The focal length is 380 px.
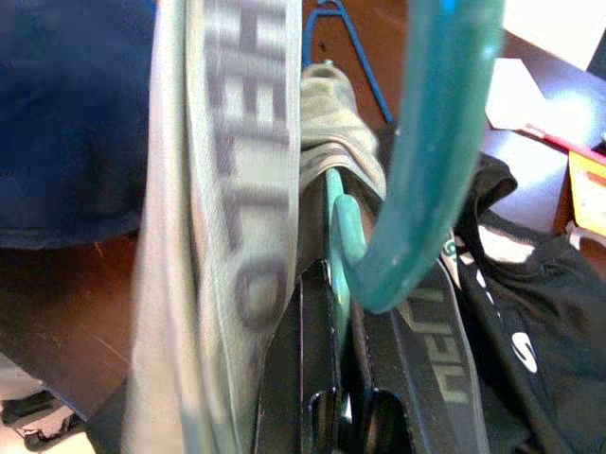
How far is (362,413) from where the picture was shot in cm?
6.6

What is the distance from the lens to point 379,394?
0.064 meters

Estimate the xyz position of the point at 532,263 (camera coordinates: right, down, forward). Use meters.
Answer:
(0.222, 0.044, 0.365)

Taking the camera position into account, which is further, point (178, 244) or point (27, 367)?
point (27, 367)

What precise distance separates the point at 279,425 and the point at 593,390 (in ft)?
1.114

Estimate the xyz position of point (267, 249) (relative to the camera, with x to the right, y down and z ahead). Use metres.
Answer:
(-0.009, 0.008, 0.097)

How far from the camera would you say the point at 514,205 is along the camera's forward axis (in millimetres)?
409

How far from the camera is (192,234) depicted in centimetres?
9.3

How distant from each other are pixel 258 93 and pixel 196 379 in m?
0.074

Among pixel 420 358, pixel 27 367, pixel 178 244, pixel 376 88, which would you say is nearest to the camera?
pixel 420 358

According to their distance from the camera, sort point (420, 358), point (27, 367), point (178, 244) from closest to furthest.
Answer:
point (420, 358)
point (178, 244)
point (27, 367)

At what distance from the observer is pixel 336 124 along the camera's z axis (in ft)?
0.480

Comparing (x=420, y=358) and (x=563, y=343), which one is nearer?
(x=420, y=358)

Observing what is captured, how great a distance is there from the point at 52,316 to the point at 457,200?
0.304 m

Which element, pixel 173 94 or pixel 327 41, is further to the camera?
pixel 327 41

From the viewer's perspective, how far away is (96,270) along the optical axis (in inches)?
11.60

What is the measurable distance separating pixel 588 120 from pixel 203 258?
1.978ft

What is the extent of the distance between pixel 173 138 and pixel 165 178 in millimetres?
10

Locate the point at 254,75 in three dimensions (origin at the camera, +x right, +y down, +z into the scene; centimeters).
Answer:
(-1.3, -3.9, 10.4)

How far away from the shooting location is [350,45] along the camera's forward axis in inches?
20.22

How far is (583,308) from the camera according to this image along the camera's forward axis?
1.079 feet

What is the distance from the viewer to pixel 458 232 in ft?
1.088
